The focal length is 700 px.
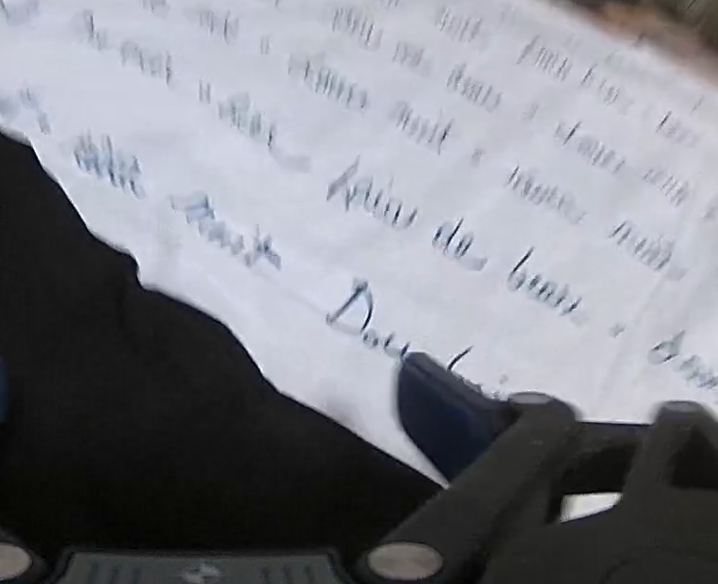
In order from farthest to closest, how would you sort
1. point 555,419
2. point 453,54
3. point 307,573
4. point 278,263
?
point 453,54
point 278,263
point 555,419
point 307,573

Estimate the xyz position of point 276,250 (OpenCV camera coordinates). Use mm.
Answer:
(-28, -14, 234)

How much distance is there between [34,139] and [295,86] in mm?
125

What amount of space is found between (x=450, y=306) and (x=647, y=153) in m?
0.194

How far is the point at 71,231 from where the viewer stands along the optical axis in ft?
0.650

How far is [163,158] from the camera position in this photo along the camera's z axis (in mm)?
251

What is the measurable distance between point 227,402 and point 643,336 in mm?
163

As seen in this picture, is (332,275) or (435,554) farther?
(332,275)

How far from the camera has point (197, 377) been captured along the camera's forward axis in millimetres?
182

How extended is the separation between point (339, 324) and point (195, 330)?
0.048 meters

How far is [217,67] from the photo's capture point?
1.004 ft

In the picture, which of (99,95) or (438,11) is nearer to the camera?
(99,95)

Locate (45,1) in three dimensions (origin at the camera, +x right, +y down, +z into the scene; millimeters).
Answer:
(-160, -151, 314)

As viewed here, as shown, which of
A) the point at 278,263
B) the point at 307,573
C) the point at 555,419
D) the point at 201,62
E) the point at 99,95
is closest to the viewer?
the point at 307,573

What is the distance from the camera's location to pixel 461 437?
116 mm

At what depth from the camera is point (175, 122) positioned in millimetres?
268

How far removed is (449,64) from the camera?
36.8 cm

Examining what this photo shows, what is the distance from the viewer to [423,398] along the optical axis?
0.428 feet

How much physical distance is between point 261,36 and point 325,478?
245 millimetres

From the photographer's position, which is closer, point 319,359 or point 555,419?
point 555,419

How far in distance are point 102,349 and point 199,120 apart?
5.08 inches

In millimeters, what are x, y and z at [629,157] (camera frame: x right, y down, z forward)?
(147, -66, 350)

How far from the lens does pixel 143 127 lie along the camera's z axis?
26.0 centimetres
